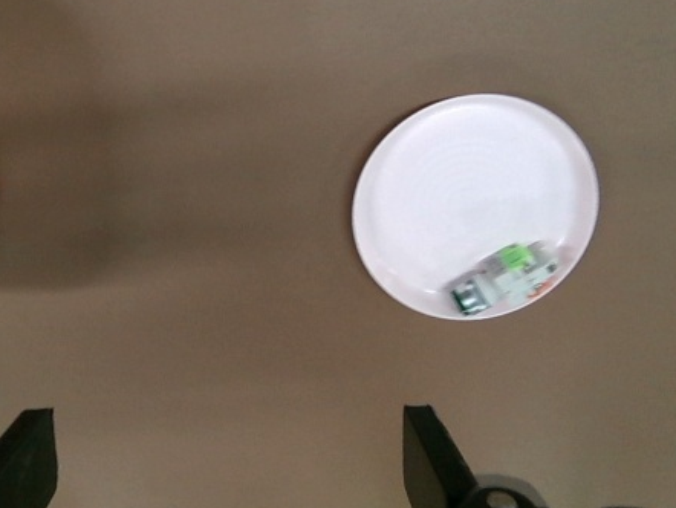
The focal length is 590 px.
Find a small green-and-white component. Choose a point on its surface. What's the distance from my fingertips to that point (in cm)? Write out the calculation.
Where the fingertips would meet: pixel (229, 418), depth ≈ 16.4 cm
Small green-and-white component: pixel (505, 277), depth ≈ 45.3 cm
Ahead = object depth − fingertip depth = 45.3 − 16.4 = 28.9 cm
Right of the fingertips ≈ 19.3 cm
Down from the fingertips ≈ -0.2 cm
Distance = √(ahead² + right² + down²) = √(28.9² + 19.3² + (-0.2)²) = 34.8 cm
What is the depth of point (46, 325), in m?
0.542
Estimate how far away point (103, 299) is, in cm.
52.8
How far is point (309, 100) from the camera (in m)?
0.459
